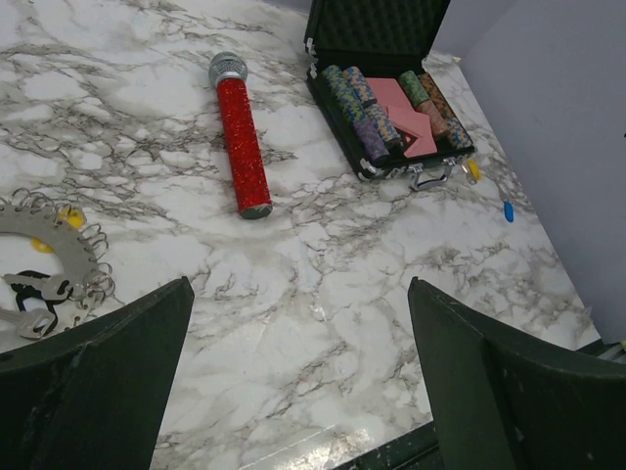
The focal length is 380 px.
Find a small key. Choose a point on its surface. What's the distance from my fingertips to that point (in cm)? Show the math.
Where the fingertips would meet: at (299, 288), depth ≈ 14.9 cm
Small key: at (33, 323), depth ≈ 31.2 cm
Ahead = object depth - fingertip depth = 31.2 - 14.9 = 16.3 cm
Right of the fingertips ≈ -22.6 cm
Down from the fingertips ≈ 5.0 cm
Straight-line distance = √(ahead² + right² + down²) = √(16.3² + (-22.6)² + 5.0²) = 28.3 cm
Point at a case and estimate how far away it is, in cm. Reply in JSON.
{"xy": [381, 36], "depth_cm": 67.1}
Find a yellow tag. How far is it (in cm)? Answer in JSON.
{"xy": [72, 215], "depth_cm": 36.4}
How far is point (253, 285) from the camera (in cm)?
42.5
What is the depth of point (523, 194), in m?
0.82
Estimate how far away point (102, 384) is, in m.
0.09
